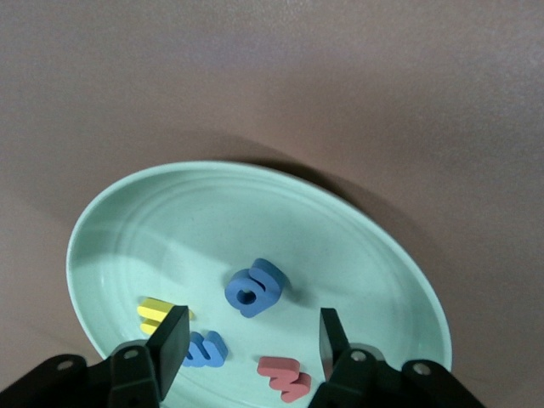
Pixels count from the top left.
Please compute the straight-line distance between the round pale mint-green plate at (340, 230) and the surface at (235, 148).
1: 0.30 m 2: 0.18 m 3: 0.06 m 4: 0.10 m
3

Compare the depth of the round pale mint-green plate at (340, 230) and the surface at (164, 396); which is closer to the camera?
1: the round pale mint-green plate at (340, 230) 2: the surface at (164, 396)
2

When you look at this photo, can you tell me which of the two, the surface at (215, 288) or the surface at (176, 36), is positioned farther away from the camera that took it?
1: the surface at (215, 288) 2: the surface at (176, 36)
1

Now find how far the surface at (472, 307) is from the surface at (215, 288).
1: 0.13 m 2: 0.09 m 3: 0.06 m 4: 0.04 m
1

